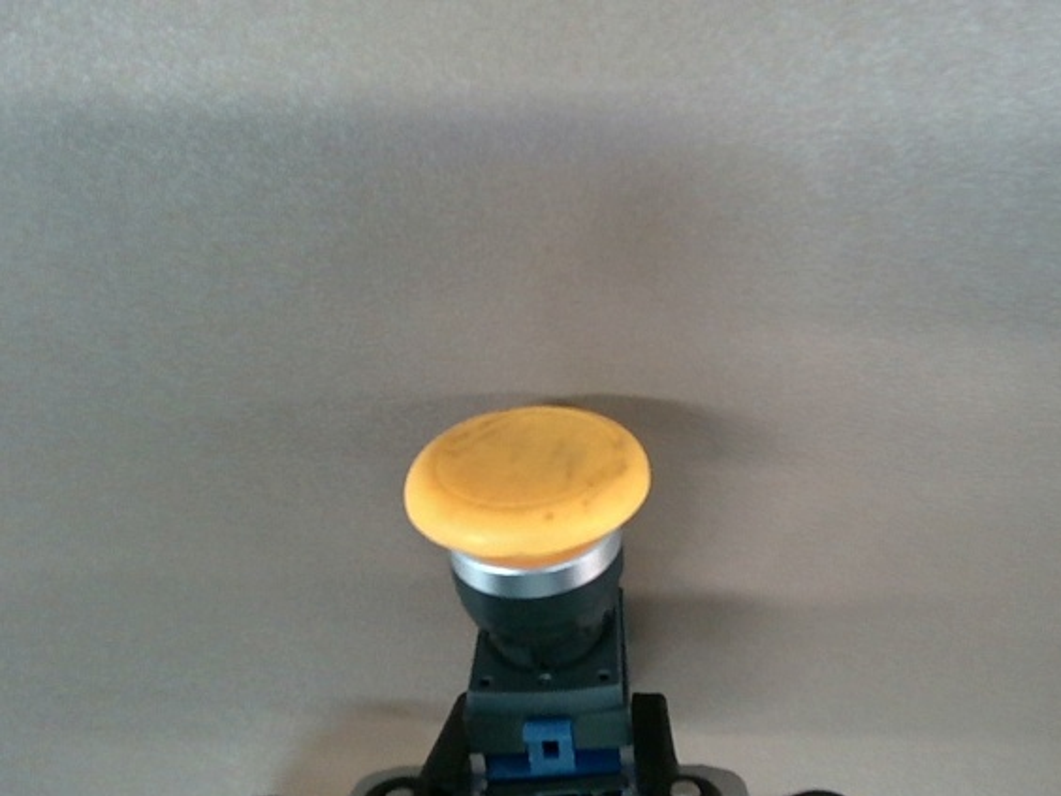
Q1. What would you say the width of the yellow button @ x=520, y=488 is, in centimeters?
A1. approx. 3.9 centimeters

Q2. depth from camera for the yellow button @ x=520, y=488
Answer in centimeters.
A2. approx. 11.4 centimeters

